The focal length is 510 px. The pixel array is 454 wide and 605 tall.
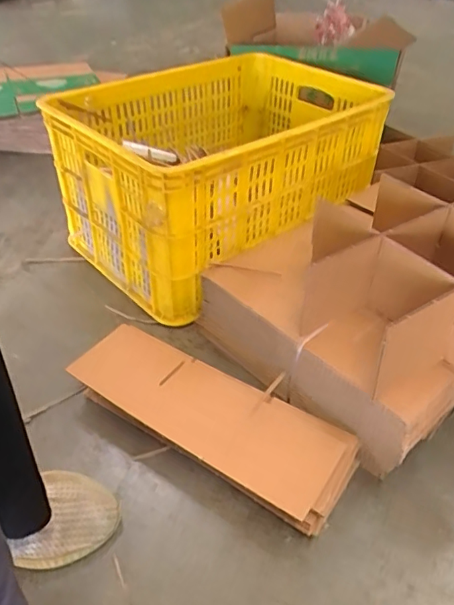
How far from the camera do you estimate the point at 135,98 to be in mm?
1039

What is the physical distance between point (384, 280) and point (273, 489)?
0.332 metres

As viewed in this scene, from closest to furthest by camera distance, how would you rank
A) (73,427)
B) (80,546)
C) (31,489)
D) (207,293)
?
(31,489)
(80,546)
(73,427)
(207,293)

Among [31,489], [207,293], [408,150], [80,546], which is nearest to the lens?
[31,489]

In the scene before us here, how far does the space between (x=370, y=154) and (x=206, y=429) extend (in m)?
0.646

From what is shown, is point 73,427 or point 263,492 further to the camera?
point 73,427

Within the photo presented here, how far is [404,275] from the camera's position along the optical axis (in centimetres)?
70.3

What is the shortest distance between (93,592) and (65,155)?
27.09 inches

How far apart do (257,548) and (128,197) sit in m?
0.538

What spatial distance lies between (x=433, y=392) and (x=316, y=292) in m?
0.234

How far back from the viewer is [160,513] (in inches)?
25.78

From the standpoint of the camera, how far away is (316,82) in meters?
1.051

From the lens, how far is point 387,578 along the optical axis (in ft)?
1.966

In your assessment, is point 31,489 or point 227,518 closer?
point 31,489

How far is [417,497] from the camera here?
26.81 inches

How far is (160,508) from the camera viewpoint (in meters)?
0.660

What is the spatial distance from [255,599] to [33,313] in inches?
23.55

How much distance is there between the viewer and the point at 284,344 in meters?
0.729

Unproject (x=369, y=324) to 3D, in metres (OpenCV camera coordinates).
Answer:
(0.205, 0.032, 0.734)

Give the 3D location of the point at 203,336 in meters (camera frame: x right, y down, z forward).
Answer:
(-0.041, 0.060, 0.895)

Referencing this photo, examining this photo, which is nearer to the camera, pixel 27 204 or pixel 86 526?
pixel 86 526

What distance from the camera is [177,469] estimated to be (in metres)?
0.703

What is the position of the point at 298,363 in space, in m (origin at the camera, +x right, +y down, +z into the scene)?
(0.101, 0.086, 0.720)
